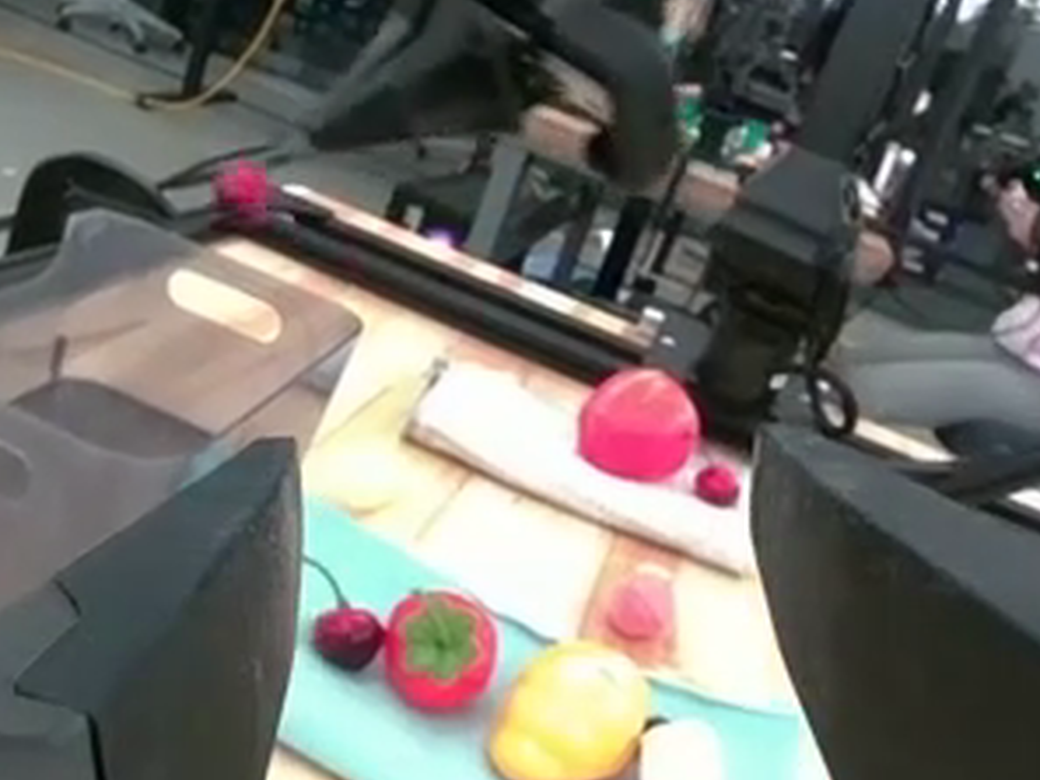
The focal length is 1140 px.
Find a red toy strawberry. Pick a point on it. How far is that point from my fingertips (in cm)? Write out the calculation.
Where the fingertips would meet: pixel (522, 482), depth: about 11.0 cm
Red toy strawberry: pixel (442, 645), depth: about 37.5 cm
Forward = object depth - fingertip depth = 37.5 - 11.0 = 26.5 cm
Right of the fingertips: about -0.2 cm
Down from the fingertips: about 10.0 cm
Distance = sqrt(forward^2 + right^2 + down^2) = sqrt(26.5^2 + (-0.2)^2 + 10.0^2) = 28.3 cm
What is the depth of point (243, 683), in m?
0.084
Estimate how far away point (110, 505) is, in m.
0.336
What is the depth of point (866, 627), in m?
0.084
